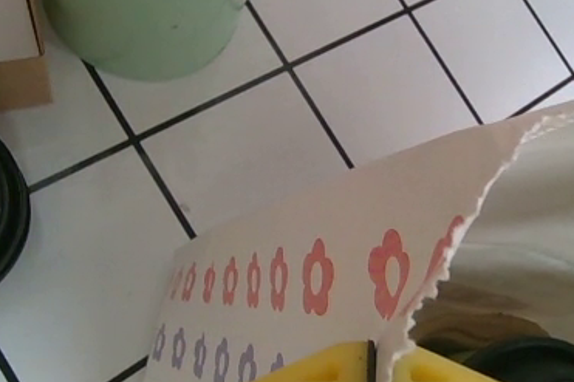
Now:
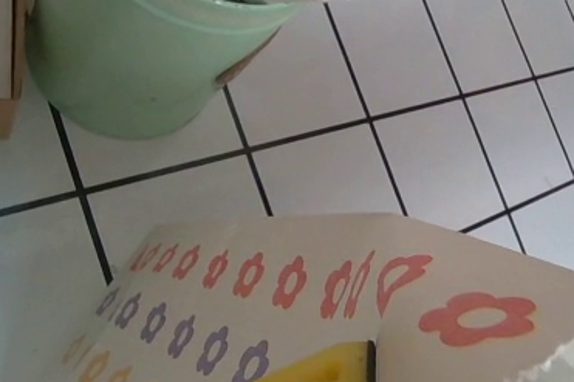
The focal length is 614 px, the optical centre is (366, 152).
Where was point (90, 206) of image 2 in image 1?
[147, 153]
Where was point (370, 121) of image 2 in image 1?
[409, 11]
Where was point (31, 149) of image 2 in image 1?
[77, 108]
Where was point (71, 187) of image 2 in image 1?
[124, 137]
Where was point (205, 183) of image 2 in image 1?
[253, 107]
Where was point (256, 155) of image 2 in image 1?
[298, 70]
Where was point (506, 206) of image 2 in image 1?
[572, 71]
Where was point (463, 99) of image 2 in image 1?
out of view
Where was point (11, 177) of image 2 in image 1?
[65, 138]
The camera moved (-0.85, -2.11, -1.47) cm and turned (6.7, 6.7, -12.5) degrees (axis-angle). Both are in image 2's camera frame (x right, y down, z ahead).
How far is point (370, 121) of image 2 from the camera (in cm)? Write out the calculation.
Match in image 1: (409, 11)
Lens distortion: small
With the camera's turn undone = (409, 11) rotated by (-6.7, -6.7, 12.5) degrees = (359, 89)
Disparity in y = 89 - 121 = -32 px
Pixels from centre = 89 - 152 = -63 px
Depth = (focal length × move down - pixels from centre × move ahead) / disparity = (614 × (-2.11) - (-63) × (-1.47)) / (-32) = (-1295.54 - 92.61) / (-32) = -1388.15 / (-32) = 43.4 cm
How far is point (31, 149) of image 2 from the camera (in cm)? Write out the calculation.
Match in image 1: (77, 108)
Lens distortion: small
With the camera's turn undone = (77, 108) rotated by (-6.7, -6.7, 12.5) degrees = (-3, 106)
Disparity in y = 106 - 149 = -43 px
Pixels from centre = 106 - 152 = -46 px
Depth = (focal length × move down - pixels from centre × move ahead) / disparity = (614 × (-2.11) - (-46) × (-1.47)) / (-43) = (-1295.54 - 67.62) / (-43) = -1363.16 / (-43) = 31.7 cm
